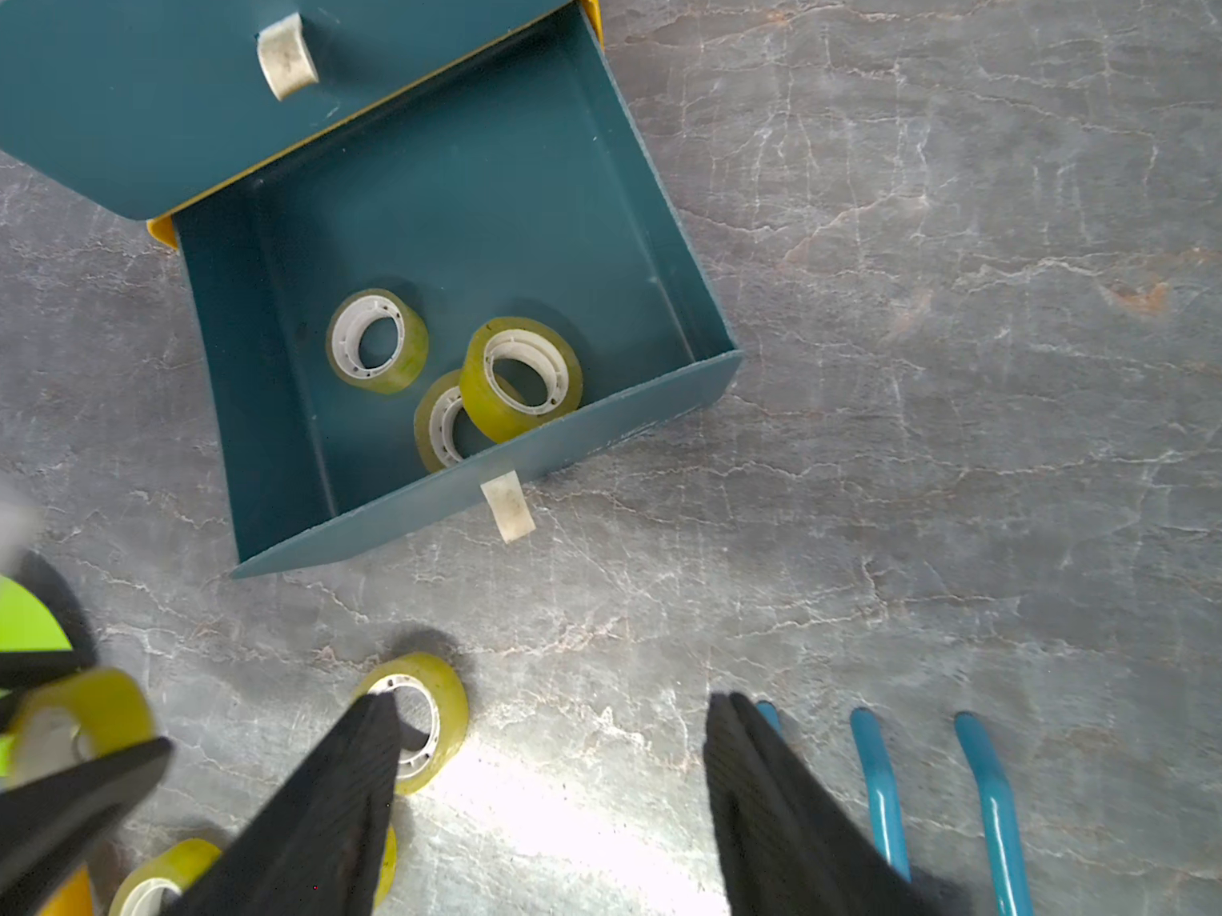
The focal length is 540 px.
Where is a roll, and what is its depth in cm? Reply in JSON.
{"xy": [374, 304], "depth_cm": 24.8}
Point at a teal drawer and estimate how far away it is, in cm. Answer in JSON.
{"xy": [486, 201], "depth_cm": 26.0}
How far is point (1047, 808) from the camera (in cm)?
17.8
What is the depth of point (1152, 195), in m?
0.204
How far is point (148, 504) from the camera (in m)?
0.273
